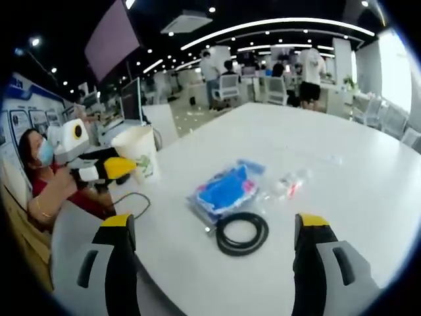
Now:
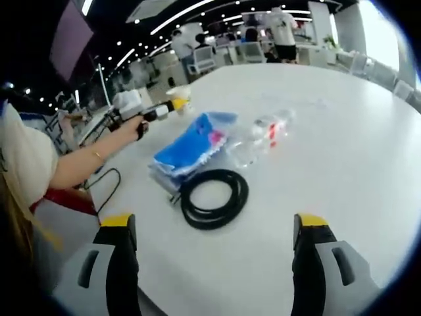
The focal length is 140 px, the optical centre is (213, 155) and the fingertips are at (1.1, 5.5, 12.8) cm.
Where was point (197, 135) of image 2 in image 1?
[234, 183]
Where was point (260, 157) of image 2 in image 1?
[279, 206]
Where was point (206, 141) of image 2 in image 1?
[240, 188]
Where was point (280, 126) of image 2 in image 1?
[299, 185]
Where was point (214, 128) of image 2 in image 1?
[247, 178]
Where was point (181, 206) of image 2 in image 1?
[216, 237]
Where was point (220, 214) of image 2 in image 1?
[247, 246]
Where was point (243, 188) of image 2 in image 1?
[265, 230]
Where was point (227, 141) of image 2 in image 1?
[257, 191]
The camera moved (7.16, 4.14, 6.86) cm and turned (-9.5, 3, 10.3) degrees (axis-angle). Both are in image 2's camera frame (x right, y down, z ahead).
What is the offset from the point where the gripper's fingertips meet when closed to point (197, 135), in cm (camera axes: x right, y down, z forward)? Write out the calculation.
Match in image 1: (234, 183)
Lens distortion: small
With the camera's turn undone = (234, 183) rotated by (9.5, -3, -10.3) degrees = (229, 156)
Parallax in x = 229 - 197 = 32 px
Pixels from centre = 229 - 213 = 16 px
Depth = (focal length * move right - pixels from centre * move ahead) / parallax = (140 * 7.16 - 16 * 6.86) / 32 = (1002.4 - 109.76) / 32 = 892.64 / 32 = 27.9 cm
Right of the camera = (x - centre x) * depth / focal length = (197 - 213) * 27.9 / 140 = -3.2 cm
Down from the camera = (y - centre y) * depth / focal length = (135 - 155) * 27.9 / 140 = -4.0 cm
Offset = (right, down, depth) - fingertips = (-3.2, -4.0, 27.9) - (1.1, 5.5, 12.8) = (-4.3, -9.5, 15.1) cm
Between the fingers? no
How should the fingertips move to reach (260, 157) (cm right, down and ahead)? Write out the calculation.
Match in image 1: (279, 206)
Lens distortion: too large to triangulate
Depth: about 24.7 cm
Right of the camera: about 8.6 cm
Down from the camera: about 0.3 cm
Offset = (right, down, depth) - fingertips = (8.6, 0.3, 24.7) - (1.1, 5.5, 12.8) = (7.5, -5.2, 11.9) cm
Between the fingers? no
